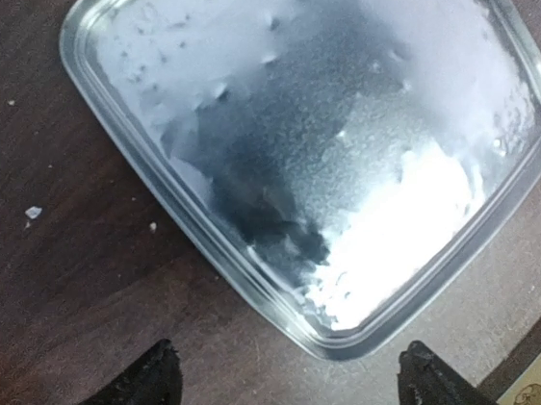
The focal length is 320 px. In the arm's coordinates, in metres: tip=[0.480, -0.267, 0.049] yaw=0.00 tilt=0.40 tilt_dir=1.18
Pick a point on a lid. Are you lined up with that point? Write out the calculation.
Lid: pixel (339, 116)
Spot straight below the gripper: (277, 318)
Gap right in the picture ~ 0.025 m
Gap up in the picture ~ 0.081 m
Picture right, in the arm's axes = (cos(yaw), sin(yaw)) = (cos(0.00), sin(0.00)) = (1.000, 0.000)
Picture up, in the arm's axes = (-sin(yaw), cos(yaw)) = (0.000, 1.000)
Move = gap right * picture right + gap up * picture up = 0.025 * (1.000, 0.000) + 0.081 * (0.000, 1.000) = (0.025, 0.081) m
Goal = tip + move = (0.480, -0.267) + (0.025, 0.081) = (0.505, -0.186) m
Distance to move = sqrt(0.025**2 + 0.081**2) = 0.085 m
Lined up (within 0.02 m)? 0.085 >= 0.02, so no
